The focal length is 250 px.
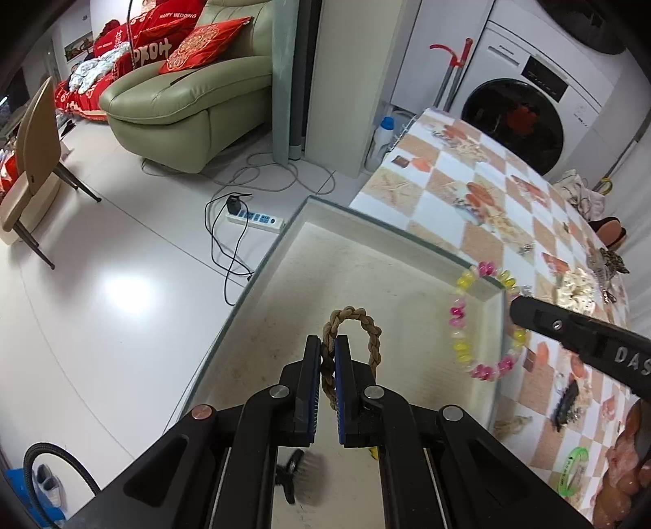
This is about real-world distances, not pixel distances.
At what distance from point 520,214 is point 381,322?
1.077 feet

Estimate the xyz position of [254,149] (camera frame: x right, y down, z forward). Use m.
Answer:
(-0.372, -0.644, 1.099)

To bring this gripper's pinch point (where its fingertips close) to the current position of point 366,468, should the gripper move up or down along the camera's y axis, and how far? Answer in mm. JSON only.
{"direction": "down", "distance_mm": 107}

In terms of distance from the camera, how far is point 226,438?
0.212ft

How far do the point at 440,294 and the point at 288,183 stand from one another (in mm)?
946

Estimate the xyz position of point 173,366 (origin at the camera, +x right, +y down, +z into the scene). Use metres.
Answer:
(-0.490, 0.279, 0.647)

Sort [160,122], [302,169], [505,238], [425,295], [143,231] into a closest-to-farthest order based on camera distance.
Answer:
[425,295]
[505,238]
[160,122]
[143,231]
[302,169]

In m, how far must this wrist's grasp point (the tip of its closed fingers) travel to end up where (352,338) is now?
0.068

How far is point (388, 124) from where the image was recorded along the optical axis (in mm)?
938

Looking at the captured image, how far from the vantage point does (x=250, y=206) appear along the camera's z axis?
0.944m

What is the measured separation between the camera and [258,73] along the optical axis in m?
0.623

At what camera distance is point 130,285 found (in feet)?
2.398

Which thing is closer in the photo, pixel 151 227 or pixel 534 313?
pixel 534 313

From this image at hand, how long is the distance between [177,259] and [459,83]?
1.323 metres

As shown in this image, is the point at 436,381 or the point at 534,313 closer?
the point at 534,313

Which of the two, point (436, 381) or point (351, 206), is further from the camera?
point (351, 206)

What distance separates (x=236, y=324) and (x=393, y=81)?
1.112 m

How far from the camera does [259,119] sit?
925mm

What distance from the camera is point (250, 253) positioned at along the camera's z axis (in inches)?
33.42

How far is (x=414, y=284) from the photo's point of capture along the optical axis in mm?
226

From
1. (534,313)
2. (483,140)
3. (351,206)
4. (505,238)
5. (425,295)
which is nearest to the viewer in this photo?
(534,313)

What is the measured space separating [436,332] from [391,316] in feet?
0.151

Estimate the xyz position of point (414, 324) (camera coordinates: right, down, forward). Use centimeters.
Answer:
(7.5, 4.0, 20.7)

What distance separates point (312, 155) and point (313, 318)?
106.0cm

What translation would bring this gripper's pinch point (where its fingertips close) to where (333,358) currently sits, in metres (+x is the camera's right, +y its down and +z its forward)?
(0.003, 0.005, -0.011)

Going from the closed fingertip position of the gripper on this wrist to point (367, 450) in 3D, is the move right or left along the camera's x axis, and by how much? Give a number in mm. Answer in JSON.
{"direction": "right", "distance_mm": 29}

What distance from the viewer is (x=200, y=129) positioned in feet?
2.092
